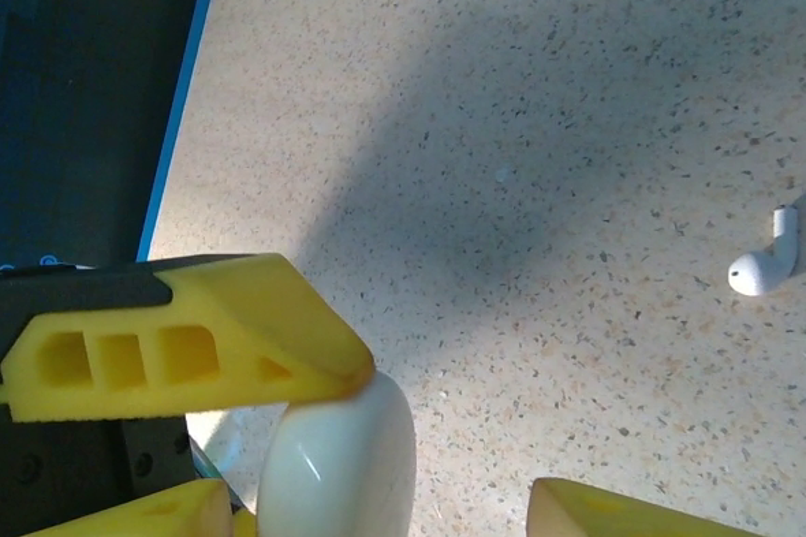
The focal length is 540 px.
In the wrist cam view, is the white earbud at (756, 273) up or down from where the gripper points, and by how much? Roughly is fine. A correction of 2mm up.
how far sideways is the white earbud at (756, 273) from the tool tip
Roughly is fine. That's 130mm to the right.
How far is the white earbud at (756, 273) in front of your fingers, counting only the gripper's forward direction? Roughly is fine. The white earbud at (756, 273) is 100mm ahead.
